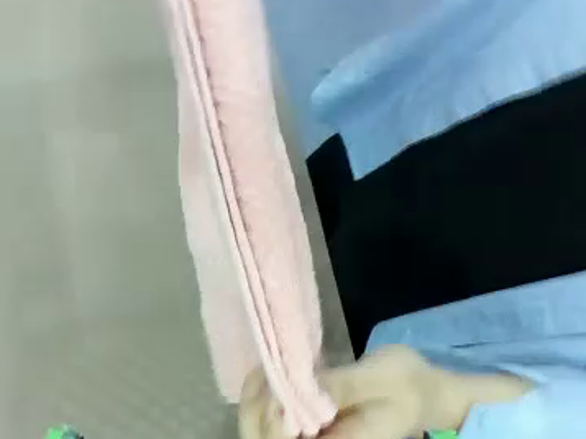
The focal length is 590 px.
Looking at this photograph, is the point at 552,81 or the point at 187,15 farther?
the point at 552,81

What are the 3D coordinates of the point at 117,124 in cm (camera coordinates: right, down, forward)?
(-20.8, -11.7, 68.6)

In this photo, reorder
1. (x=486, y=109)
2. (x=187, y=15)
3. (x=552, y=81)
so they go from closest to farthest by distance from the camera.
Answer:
(x=187, y=15)
(x=552, y=81)
(x=486, y=109)

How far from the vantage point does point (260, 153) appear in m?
0.287

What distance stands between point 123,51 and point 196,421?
0.460 metres

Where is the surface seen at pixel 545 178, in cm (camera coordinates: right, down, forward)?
(23.1, -4.1, 51.1)

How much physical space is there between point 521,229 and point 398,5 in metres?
1.870

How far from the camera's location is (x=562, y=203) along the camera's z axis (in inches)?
19.67

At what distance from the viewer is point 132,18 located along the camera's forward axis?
2.405 ft

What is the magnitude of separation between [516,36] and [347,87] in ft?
0.766

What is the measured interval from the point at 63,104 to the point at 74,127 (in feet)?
0.111

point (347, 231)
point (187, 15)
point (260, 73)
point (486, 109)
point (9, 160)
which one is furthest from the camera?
point (347, 231)

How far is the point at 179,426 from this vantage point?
2.014ft

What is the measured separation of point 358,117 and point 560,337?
1.177 ft

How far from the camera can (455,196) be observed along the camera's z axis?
601 mm

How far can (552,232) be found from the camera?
51.1cm

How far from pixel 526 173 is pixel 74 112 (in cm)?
50.2

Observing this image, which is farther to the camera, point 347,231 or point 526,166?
point 347,231

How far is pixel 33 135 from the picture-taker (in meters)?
0.640

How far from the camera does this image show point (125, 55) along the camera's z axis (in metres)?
0.715

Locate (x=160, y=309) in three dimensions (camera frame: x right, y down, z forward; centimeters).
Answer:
(-14.7, 10.0, 64.4)

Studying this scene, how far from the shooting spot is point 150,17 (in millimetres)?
745

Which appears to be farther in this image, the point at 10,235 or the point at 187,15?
the point at 10,235
